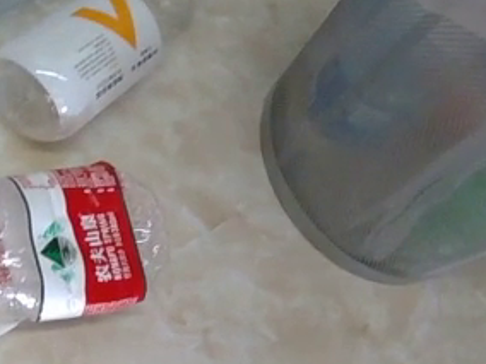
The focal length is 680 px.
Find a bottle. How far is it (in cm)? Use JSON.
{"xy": [53, 77], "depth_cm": 38.9}
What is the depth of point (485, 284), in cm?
60.4
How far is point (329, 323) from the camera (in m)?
0.50
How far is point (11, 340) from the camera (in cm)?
38.5
